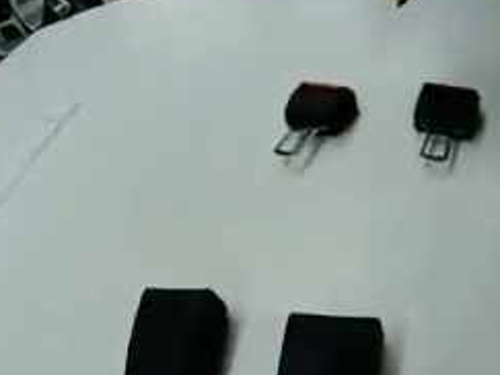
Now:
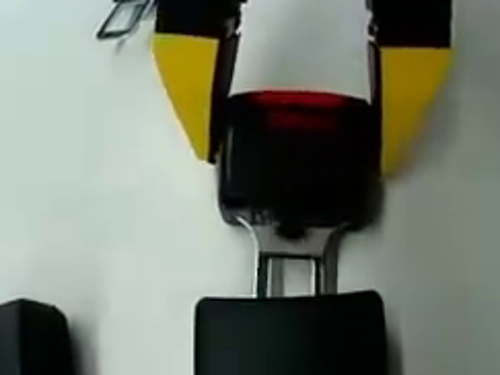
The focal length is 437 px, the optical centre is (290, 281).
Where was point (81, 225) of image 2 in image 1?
[245, 265]
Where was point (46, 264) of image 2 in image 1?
[219, 282]
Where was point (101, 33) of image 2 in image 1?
[274, 149]
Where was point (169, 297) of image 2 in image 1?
[288, 313]
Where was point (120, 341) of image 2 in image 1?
[254, 330]
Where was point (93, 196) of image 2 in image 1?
[256, 251]
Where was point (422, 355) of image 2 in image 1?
[421, 372]
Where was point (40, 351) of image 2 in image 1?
[209, 320]
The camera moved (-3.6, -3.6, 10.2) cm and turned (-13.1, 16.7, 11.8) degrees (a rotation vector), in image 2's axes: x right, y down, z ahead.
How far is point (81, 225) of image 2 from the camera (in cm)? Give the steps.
In image 1: (245, 265)
Lens distortion: too large to triangulate
Depth ≈ 15.0 cm
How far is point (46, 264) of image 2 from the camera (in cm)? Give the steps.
In image 1: (219, 282)
Lens distortion: too large to triangulate
Depth ≈ 14.6 cm
